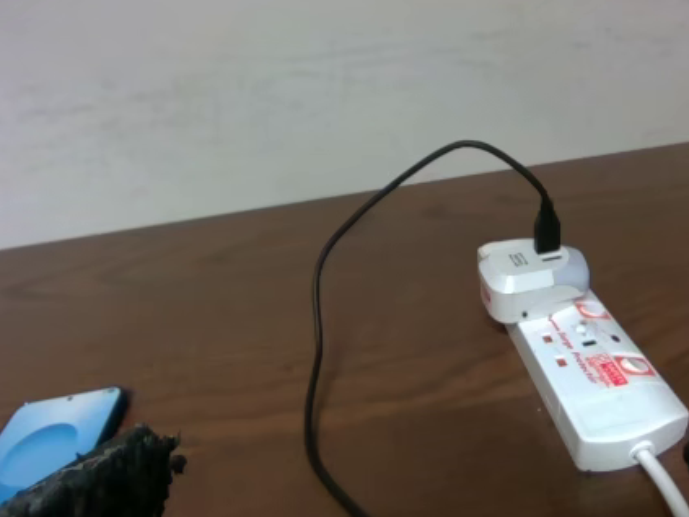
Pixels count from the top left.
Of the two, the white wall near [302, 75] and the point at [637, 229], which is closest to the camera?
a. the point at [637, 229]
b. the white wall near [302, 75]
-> a.
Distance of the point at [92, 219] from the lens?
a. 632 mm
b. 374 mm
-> a.
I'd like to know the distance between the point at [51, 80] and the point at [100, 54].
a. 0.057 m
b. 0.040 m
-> a.
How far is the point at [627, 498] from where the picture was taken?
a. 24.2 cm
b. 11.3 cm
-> a.
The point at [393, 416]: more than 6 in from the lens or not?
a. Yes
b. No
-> a.
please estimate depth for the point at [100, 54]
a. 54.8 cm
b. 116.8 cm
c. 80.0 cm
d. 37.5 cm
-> a.
